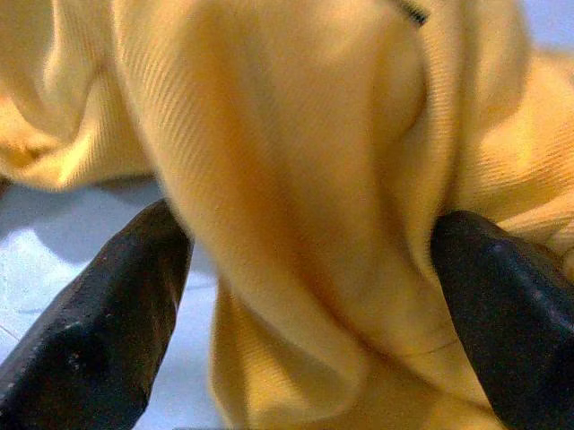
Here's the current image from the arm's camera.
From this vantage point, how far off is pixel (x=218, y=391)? About 90 millimetres from the camera.
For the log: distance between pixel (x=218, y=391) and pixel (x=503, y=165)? It comes to 88 millimetres.
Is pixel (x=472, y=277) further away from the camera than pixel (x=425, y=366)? nope
